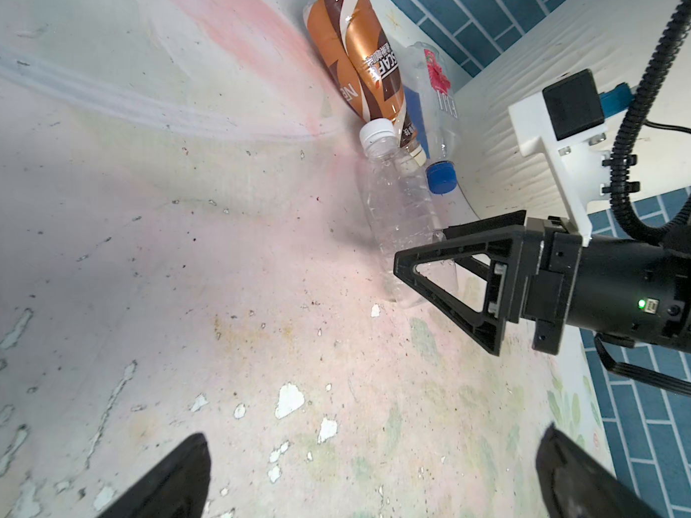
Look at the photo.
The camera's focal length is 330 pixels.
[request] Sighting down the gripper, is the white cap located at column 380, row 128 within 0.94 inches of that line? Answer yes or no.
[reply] no
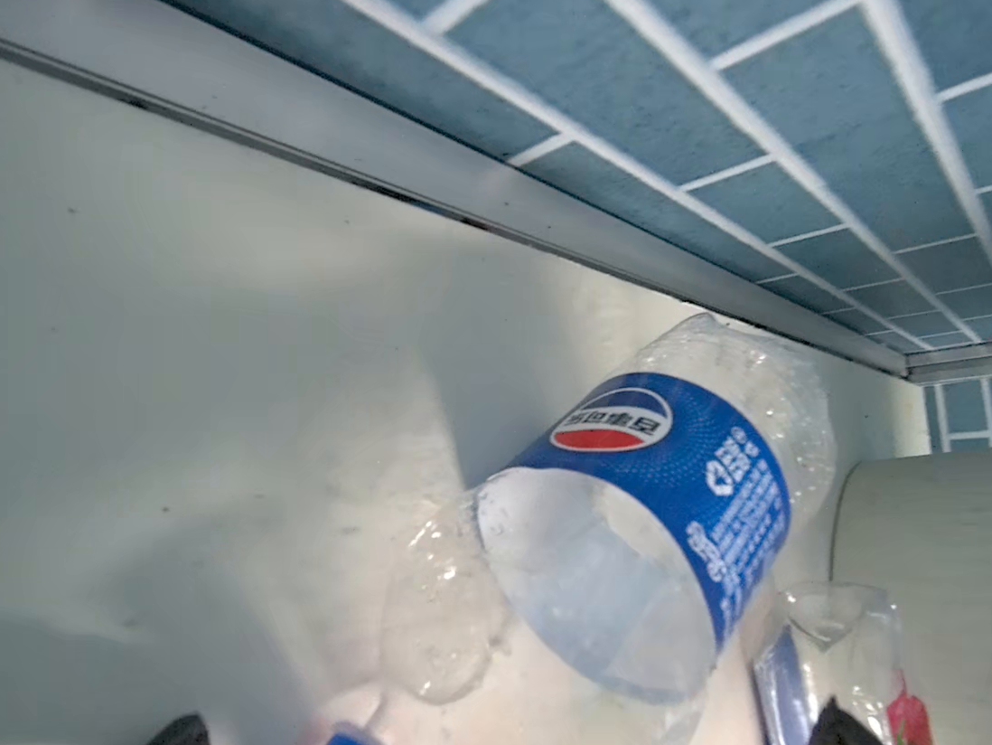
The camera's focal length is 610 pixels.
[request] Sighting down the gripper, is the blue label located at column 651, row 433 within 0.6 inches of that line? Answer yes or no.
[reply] no
